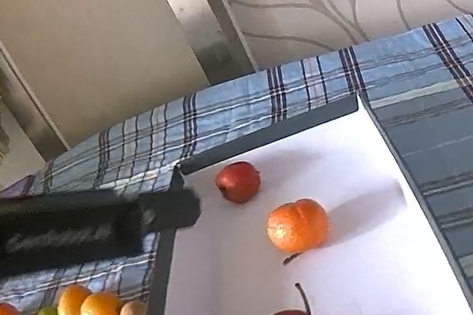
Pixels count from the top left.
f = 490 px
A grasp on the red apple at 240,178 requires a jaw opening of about 3 cm.
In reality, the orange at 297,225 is 4 cm wide.
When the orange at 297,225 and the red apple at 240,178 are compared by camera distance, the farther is the red apple.
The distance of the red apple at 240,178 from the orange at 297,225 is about 10 cm.
